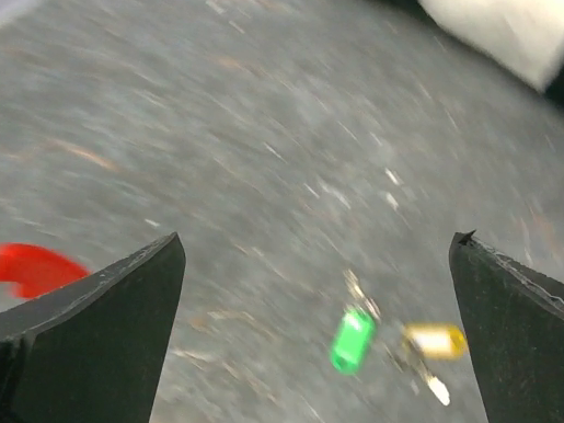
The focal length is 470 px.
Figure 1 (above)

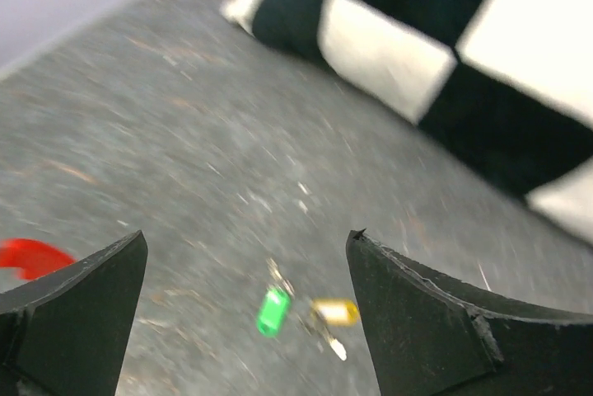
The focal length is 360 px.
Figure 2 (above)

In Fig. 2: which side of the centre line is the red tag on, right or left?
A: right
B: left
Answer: B
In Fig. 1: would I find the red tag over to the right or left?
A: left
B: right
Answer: A
